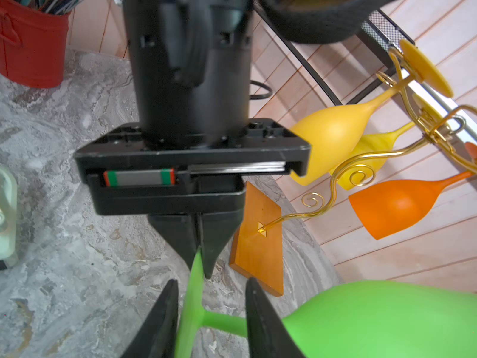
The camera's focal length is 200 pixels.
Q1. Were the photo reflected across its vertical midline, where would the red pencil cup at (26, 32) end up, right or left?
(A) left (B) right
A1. (B)

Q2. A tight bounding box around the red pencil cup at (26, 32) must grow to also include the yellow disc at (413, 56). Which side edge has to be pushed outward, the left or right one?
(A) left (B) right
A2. (B)

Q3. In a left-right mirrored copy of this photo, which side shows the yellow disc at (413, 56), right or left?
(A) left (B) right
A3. (A)

